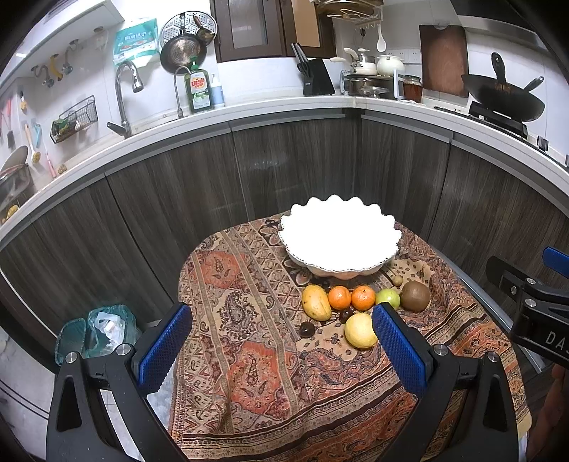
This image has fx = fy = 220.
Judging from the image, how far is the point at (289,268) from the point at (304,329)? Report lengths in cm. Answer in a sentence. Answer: Measured in 3D, the distance from the point at (289,268) to the point at (304,329) is 16.9 centimetres.
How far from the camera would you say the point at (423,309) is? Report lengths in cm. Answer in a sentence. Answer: From the viewpoint of this photo, the point at (423,309) is 34.2 centimetres away.
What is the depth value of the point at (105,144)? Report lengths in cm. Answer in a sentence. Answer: Judging by eye, the point at (105,144) is 74.5 centimetres from the camera.
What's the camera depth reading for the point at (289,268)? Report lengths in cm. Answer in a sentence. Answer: The point at (289,268) lies at roughly 49.3 centimetres from the camera.
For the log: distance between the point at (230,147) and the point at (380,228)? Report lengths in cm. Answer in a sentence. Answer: The vector from the point at (230,147) to the point at (380,228) has a length of 47.2 centimetres.
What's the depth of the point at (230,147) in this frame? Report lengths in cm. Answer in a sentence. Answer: The photo places the point at (230,147) at a depth of 58.4 centimetres.
